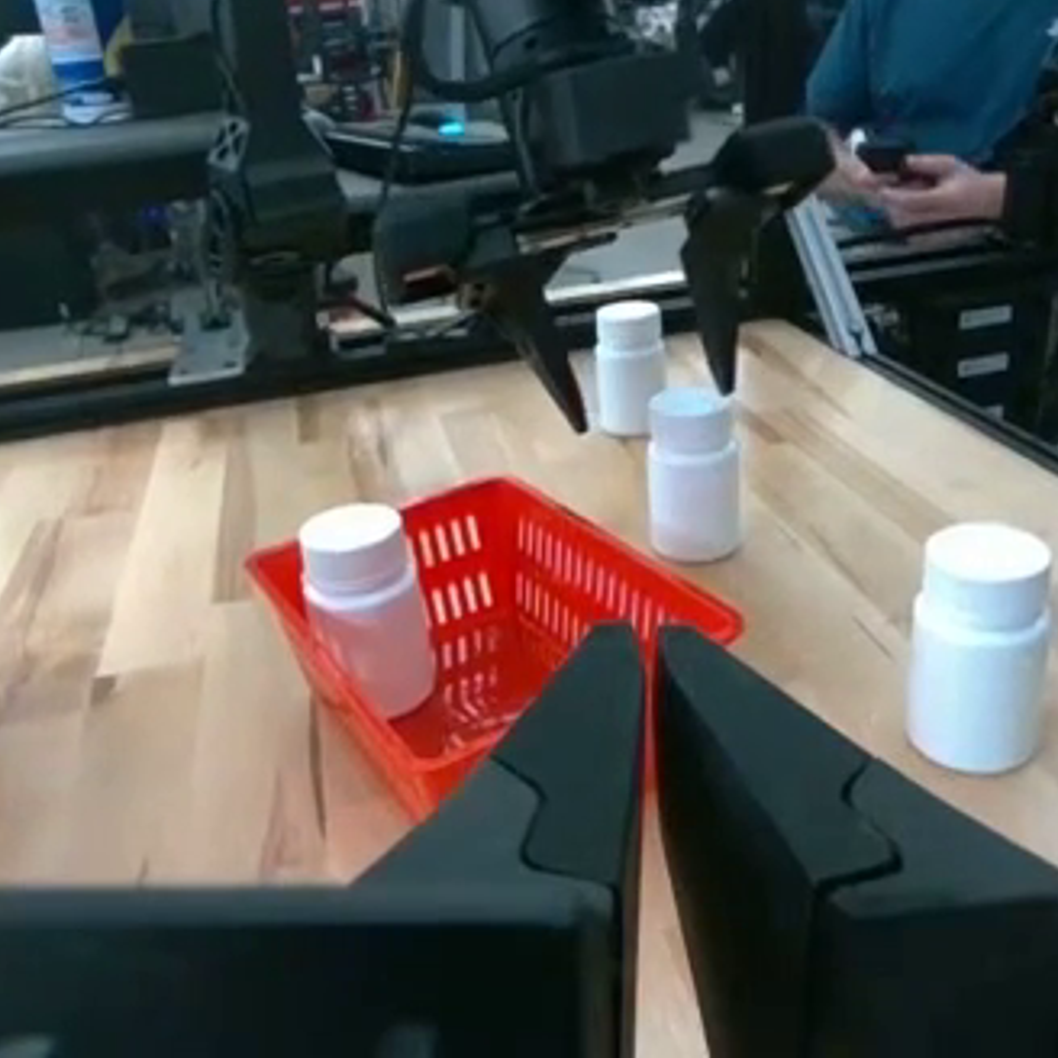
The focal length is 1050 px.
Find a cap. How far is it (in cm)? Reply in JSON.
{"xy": [982, 556], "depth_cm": 32.2}
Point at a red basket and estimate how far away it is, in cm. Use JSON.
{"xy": [530, 575], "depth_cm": 41.3}
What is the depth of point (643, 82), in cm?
36.0
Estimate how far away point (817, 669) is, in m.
0.399
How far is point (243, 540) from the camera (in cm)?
52.9
